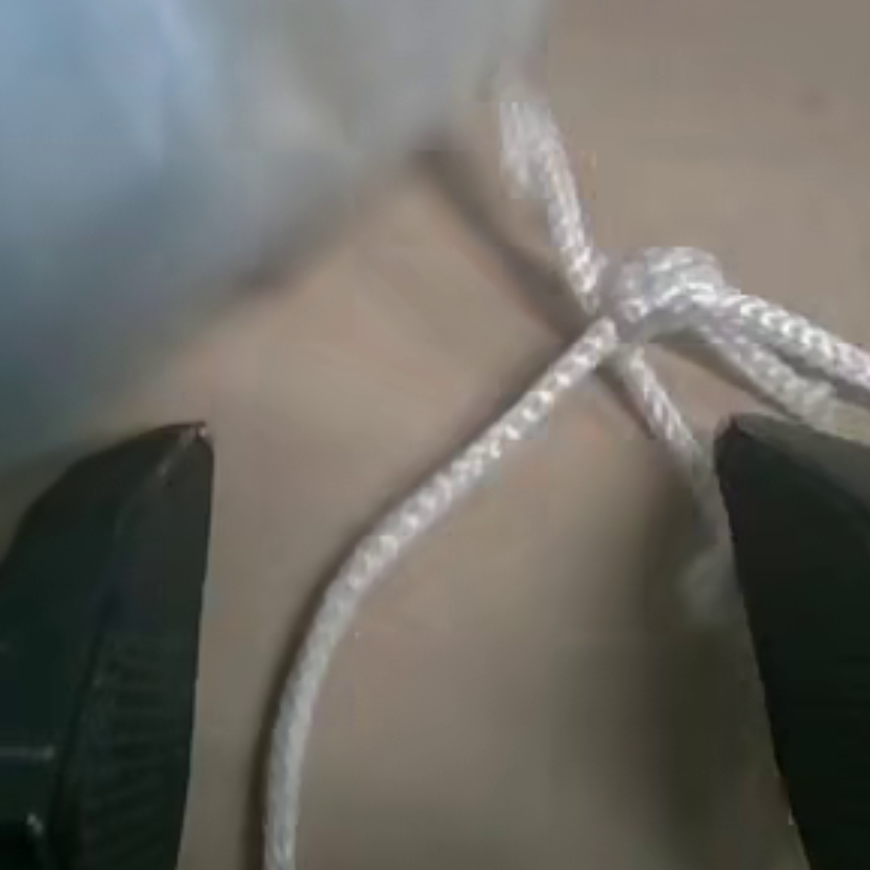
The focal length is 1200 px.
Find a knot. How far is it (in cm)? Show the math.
Location: (666, 287)
Opposite edges: (604, 306), (720, 275)
Span in the image = √((720 − 604)² + (306 − 275)²) = 120 px
Real span ≈ 1.1 cm
Depth = focal length × real span / span in the image = 1200 × 1.1 / 120 = 11.0 cm
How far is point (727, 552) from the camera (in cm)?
11.0
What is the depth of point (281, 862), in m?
0.09
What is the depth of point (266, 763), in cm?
9.2
